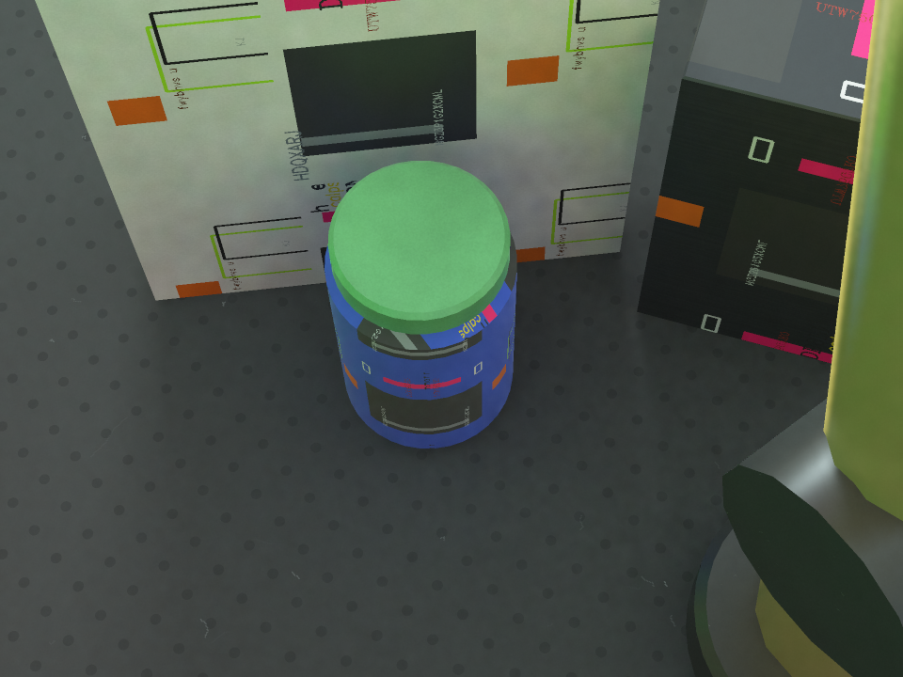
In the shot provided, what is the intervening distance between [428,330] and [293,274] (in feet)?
0.452

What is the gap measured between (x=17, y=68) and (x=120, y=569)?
249 millimetres

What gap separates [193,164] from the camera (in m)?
0.606

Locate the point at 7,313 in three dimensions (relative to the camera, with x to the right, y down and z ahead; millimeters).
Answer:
(-190, -11, 699)

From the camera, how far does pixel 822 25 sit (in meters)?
0.544

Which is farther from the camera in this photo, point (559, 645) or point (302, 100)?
point (559, 645)

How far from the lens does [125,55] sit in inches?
21.32

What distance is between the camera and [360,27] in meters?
0.542

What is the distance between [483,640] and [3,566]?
7.61 inches

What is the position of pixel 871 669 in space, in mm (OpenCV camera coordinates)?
(123, 97, 480)

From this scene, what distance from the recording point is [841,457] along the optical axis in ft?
1.467

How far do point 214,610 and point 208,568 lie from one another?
1.8 cm

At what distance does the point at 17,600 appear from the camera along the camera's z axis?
645 millimetres

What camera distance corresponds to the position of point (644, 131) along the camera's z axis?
0.733m

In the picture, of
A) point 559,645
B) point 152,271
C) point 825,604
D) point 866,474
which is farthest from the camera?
point 152,271

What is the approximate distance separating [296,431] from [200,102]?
16.1cm

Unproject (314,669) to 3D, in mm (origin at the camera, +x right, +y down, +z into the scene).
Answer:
(-53, 128, 631)

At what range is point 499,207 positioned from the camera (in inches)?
22.81

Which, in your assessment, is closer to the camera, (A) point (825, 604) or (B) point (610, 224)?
(A) point (825, 604)

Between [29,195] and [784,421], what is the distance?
1.121ft

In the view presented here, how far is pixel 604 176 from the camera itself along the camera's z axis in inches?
25.46

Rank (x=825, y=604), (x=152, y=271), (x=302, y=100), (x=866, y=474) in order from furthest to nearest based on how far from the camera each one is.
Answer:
(x=152, y=271) → (x=302, y=100) → (x=825, y=604) → (x=866, y=474)

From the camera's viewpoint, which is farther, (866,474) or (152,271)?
(152,271)
